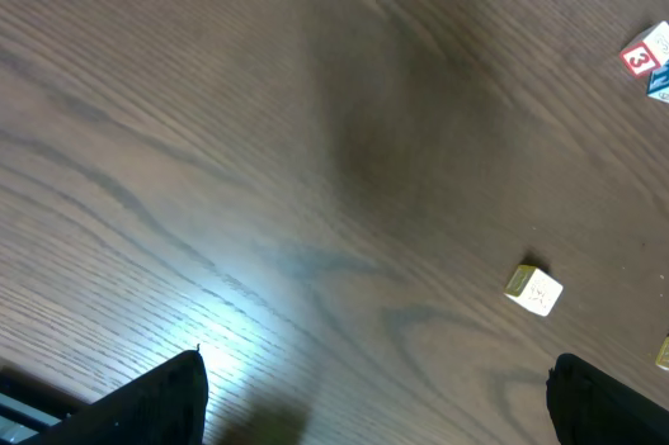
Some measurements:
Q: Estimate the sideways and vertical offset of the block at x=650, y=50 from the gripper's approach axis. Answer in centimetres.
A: It's 24.1 cm to the right and 5.6 cm up.
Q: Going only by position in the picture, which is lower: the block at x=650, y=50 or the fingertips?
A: In the picture, the fingertips appear lower than the block at x=650, y=50.
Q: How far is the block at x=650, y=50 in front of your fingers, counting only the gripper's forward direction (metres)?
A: 0.325 m or so.
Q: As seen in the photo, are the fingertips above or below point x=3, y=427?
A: In the photo, the fingertips are above point x=3, y=427.
